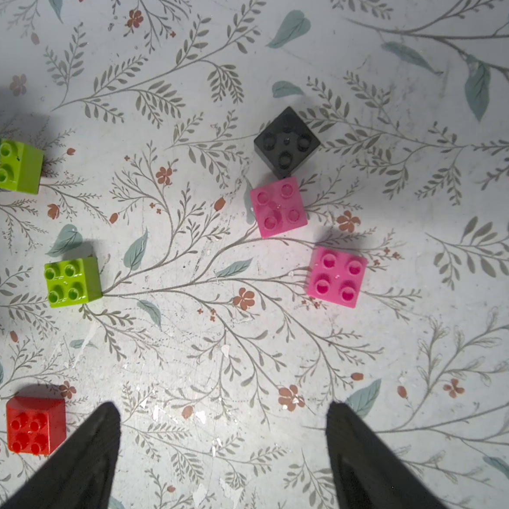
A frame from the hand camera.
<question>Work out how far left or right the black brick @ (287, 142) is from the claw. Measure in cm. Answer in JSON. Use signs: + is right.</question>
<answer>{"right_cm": 3.8}</answer>
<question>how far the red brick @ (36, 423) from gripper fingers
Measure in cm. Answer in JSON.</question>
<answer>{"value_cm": 20.4}</answer>
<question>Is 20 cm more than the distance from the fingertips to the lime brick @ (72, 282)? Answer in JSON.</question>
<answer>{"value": true}</answer>
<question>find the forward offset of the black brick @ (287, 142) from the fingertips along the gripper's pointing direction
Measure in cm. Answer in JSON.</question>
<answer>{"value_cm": 13.9}</answer>
